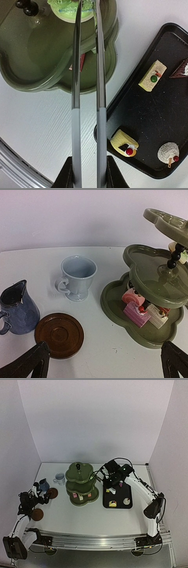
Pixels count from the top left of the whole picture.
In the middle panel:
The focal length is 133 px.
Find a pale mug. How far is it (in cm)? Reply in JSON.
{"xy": [76, 278], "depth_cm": 27.9}
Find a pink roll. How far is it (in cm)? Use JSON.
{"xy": [131, 296], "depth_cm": 35.6}
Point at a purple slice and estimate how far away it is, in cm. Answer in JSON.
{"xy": [135, 313], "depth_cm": 32.3}
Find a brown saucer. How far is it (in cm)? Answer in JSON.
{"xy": [59, 334], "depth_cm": 26.6}
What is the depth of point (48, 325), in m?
0.27
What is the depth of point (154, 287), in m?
0.25
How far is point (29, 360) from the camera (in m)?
0.06
